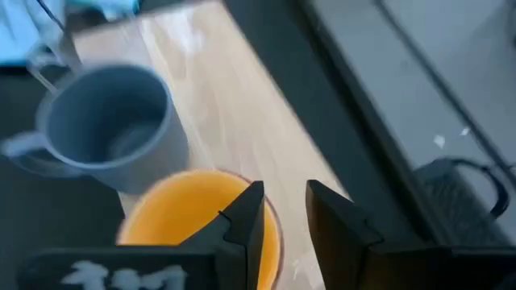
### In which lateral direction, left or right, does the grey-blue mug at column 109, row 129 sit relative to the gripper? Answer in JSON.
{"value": "left"}

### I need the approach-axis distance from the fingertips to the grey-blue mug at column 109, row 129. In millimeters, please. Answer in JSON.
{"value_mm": 130}

